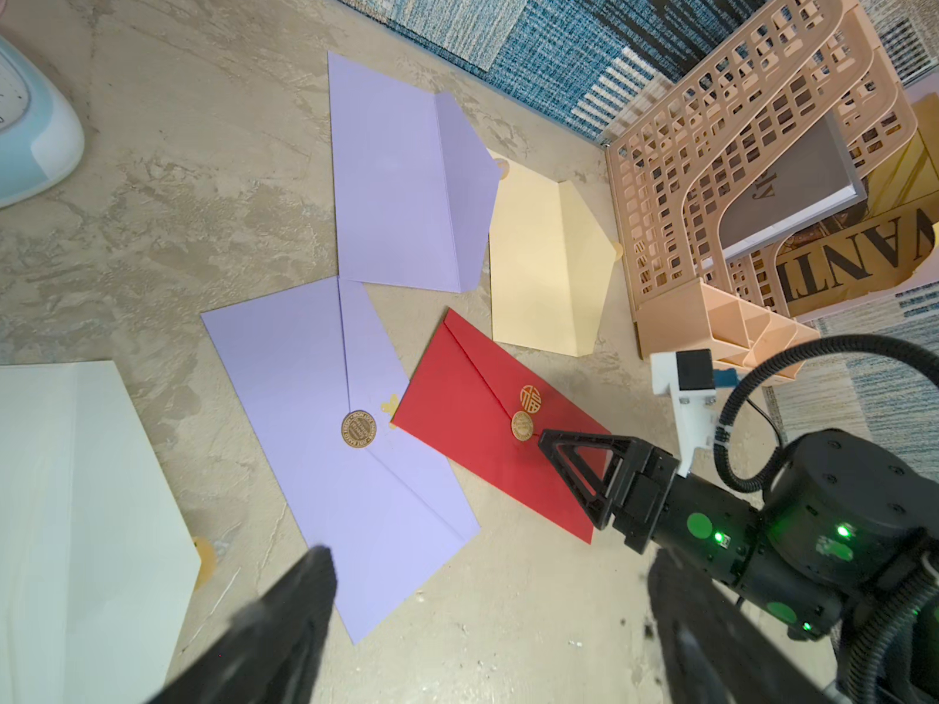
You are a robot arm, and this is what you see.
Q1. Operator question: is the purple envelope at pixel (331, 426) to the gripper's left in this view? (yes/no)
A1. yes

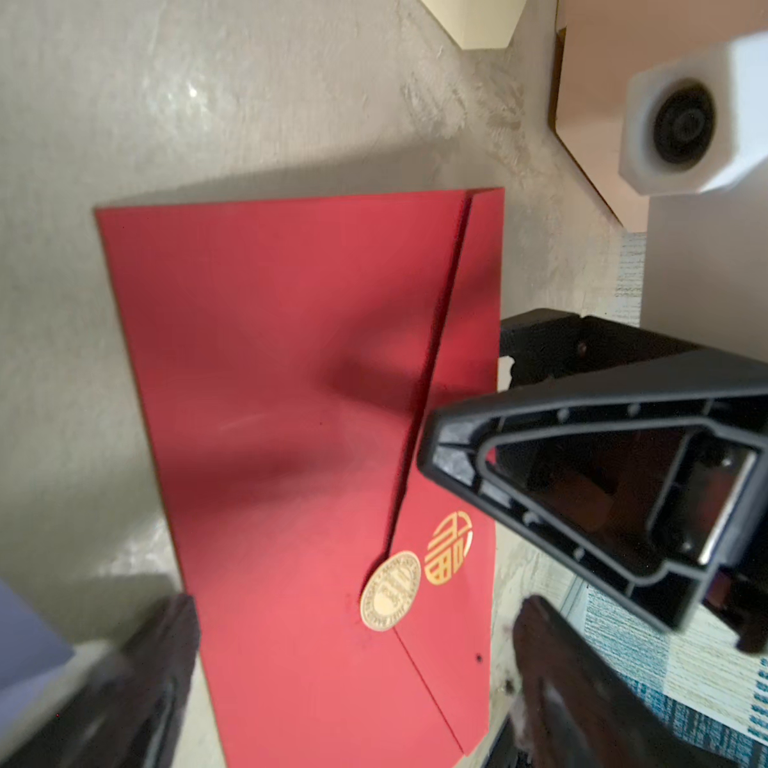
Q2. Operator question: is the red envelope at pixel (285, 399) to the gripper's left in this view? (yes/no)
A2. yes

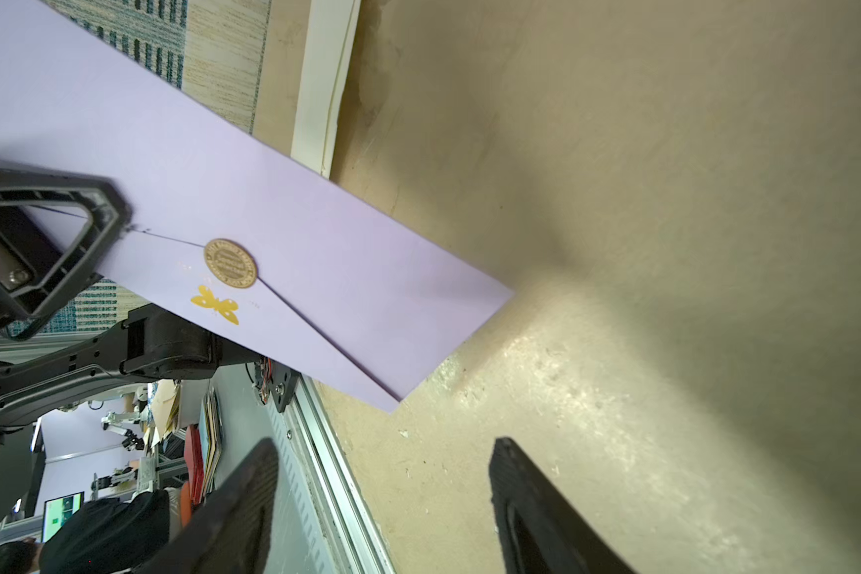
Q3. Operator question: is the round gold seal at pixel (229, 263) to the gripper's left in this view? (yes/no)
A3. yes

